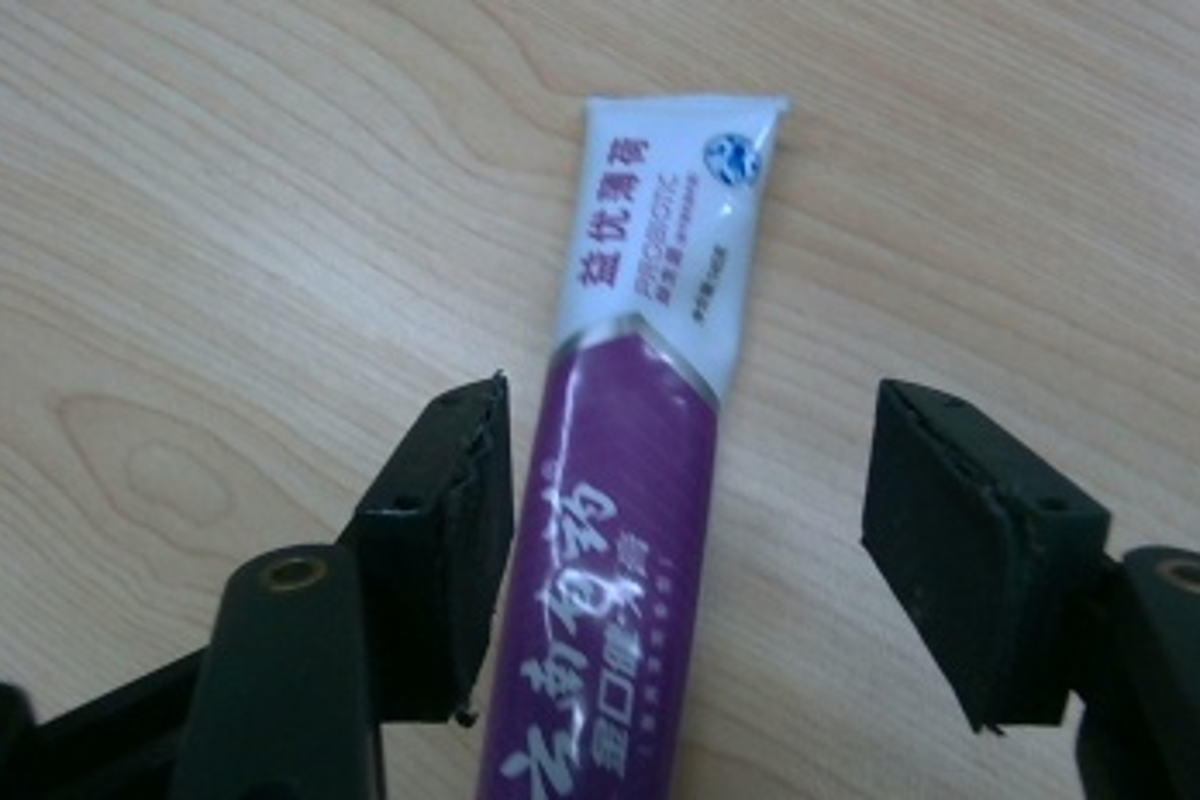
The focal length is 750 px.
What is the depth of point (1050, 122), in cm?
17.9
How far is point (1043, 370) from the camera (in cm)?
16.1
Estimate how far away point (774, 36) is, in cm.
18.6
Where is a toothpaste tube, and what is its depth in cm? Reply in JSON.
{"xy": [674, 160], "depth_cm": 15.6}
